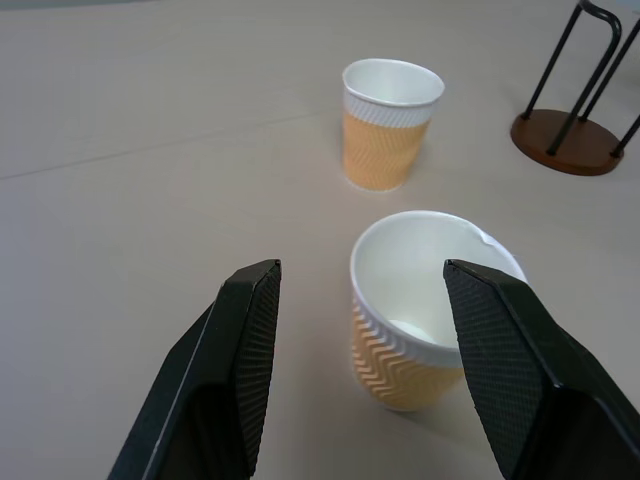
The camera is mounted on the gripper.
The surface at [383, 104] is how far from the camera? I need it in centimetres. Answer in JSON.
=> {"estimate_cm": 26.5}
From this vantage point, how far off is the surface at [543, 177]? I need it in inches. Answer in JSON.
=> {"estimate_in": 14.2}
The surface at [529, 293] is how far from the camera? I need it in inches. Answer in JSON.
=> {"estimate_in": 3.0}
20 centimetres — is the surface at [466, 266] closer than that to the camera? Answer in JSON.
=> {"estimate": true}
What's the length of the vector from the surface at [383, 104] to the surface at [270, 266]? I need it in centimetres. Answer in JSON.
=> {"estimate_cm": 20.3}
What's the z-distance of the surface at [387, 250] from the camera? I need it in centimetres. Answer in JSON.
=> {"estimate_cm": 19.0}
